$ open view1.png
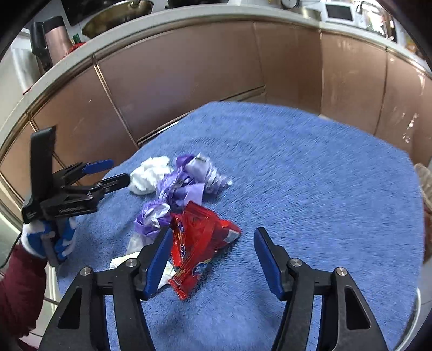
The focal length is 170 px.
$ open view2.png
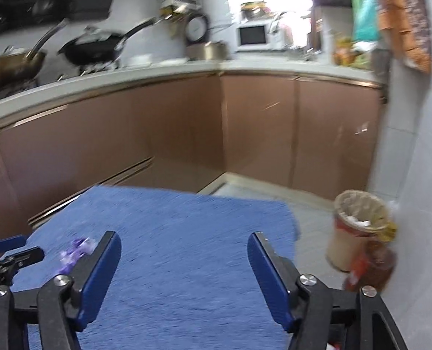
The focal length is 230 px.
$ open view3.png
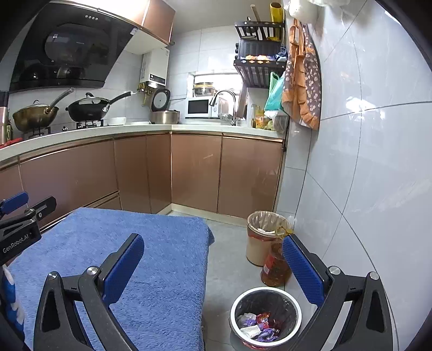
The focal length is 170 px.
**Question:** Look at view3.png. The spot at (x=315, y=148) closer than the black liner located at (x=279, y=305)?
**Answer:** No

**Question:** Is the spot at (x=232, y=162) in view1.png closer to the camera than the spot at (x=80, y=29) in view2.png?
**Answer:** Yes

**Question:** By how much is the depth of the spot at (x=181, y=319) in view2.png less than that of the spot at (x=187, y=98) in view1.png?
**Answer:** 8.2 inches

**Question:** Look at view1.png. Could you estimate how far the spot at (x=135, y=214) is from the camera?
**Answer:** 9.4 inches

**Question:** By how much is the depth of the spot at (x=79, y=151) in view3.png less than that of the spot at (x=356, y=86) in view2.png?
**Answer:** 11.4 inches

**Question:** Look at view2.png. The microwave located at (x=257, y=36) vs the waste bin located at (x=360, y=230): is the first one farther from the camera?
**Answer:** Yes

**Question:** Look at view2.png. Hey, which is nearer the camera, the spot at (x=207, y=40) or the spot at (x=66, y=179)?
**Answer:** The spot at (x=66, y=179)

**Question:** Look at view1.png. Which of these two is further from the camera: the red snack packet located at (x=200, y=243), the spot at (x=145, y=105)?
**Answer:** The spot at (x=145, y=105)

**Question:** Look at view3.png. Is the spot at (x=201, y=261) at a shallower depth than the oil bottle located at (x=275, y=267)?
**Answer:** Yes

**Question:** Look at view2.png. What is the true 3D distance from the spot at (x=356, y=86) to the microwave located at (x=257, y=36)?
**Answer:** 37.4 inches

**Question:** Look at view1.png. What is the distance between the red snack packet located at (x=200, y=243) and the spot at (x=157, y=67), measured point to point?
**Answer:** 19.5 inches

